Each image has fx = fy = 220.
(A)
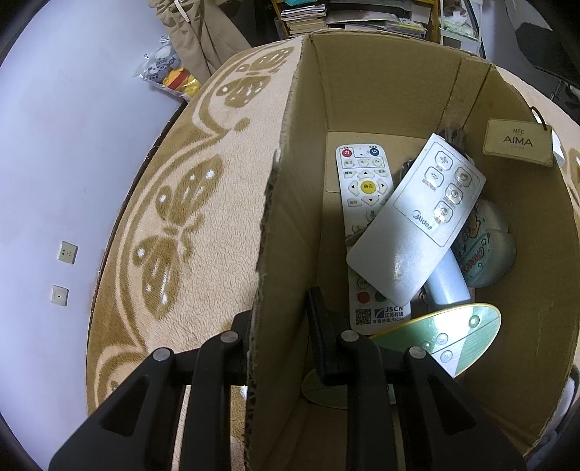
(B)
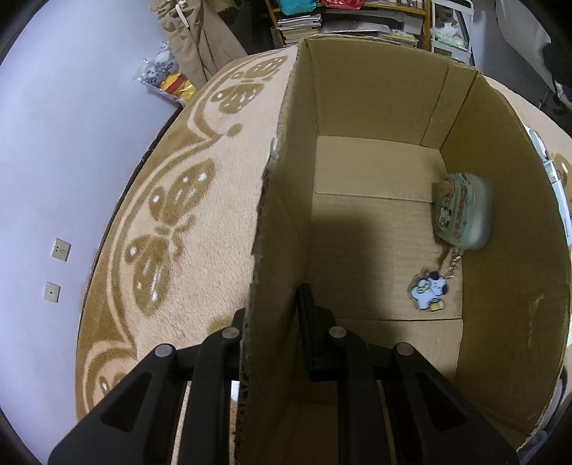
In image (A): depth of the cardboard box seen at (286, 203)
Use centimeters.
7.8
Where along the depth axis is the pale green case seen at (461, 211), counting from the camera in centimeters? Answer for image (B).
11.1
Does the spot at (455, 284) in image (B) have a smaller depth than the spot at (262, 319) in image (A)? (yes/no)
no
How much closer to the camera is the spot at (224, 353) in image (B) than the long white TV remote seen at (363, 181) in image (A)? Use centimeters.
9.2
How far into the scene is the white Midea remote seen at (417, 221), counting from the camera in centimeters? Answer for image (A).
11.4
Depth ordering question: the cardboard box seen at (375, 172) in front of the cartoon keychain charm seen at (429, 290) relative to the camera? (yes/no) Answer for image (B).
no
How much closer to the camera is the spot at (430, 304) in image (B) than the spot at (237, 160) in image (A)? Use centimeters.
9.6
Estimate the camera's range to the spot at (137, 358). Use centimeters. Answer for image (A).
19.2
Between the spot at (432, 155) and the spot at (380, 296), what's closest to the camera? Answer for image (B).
spot at (380, 296)
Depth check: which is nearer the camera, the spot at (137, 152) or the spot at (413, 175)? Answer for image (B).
spot at (413, 175)
